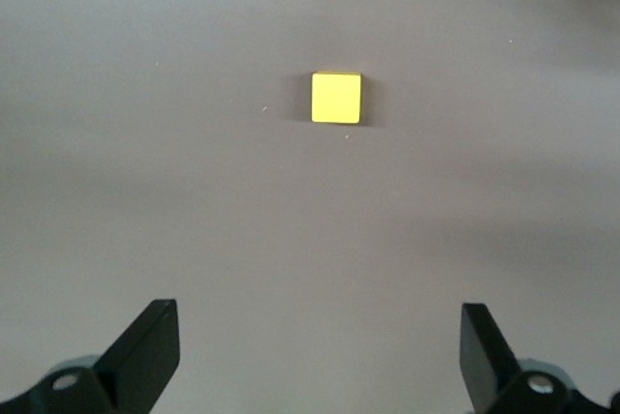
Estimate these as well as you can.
Q: Please estimate how far the yellow block near [334, 88] lies ahead of the gripper tips along its pointing axis. Answer in meters. Round it. Leave out the unit.
A: 0.34
